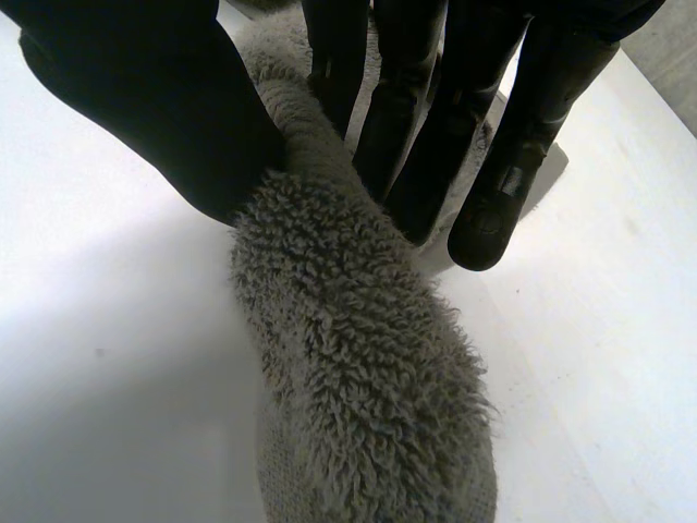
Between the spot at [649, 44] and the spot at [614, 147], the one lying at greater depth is the spot at [649, 44].
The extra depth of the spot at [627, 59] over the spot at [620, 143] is 19cm.
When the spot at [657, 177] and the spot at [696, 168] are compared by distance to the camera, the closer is the spot at [657, 177].
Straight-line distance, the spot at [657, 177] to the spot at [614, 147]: 6cm.
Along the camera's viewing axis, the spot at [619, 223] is 34cm out.
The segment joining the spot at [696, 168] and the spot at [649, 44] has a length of 22cm.
